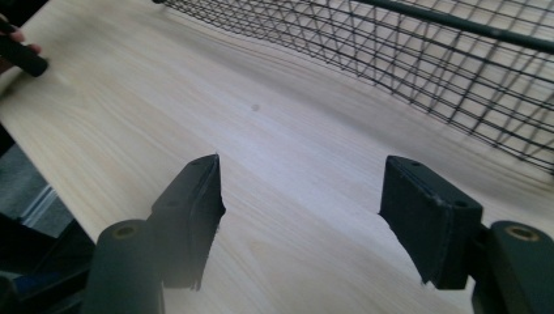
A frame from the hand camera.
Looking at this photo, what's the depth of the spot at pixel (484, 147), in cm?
16.2
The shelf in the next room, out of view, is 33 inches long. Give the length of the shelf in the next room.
The shelf in the next room is 33 inches long.
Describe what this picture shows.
Two dark gripper fingers are held open over a pale wood-grain surface, with a dark wire mesh item along the top and part of a hand holding something black at the upper left.
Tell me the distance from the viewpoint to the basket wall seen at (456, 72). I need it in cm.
18.4
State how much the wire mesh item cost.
Can't tell from the photo.
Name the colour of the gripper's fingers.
The gripper's fingers are black.
